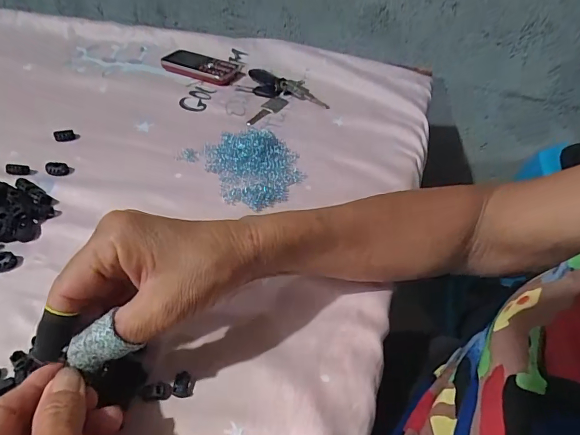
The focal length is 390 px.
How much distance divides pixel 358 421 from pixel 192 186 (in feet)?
0.887

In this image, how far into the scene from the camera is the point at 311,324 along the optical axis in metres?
0.297

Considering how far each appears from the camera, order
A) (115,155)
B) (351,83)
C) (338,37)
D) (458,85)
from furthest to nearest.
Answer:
(338,37), (458,85), (351,83), (115,155)

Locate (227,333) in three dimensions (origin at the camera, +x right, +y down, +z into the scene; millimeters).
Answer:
(-46, 86, 289)

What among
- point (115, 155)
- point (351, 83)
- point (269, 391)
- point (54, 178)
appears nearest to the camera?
point (269, 391)

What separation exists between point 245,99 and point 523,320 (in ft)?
1.420

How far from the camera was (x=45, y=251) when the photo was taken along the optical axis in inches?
13.33

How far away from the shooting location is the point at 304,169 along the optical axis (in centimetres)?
43.3

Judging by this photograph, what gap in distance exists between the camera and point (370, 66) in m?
0.600

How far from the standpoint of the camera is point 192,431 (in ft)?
0.792

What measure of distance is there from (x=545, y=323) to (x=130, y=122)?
47.4 cm

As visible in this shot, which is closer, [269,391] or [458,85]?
[269,391]

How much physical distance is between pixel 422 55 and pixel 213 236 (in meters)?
0.638

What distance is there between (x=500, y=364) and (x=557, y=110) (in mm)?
633

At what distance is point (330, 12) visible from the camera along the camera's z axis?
0.778 m

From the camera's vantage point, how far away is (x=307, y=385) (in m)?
0.258

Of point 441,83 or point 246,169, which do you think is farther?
point 441,83

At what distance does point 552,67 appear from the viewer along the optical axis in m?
0.634

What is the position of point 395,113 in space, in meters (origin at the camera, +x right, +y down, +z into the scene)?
(0.138, -0.137, 0.519)

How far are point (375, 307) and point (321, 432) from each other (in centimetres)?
10.6

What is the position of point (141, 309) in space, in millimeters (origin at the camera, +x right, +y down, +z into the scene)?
(-82, 51, 215)

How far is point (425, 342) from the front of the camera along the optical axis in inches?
16.16

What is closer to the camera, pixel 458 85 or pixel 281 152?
pixel 281 152
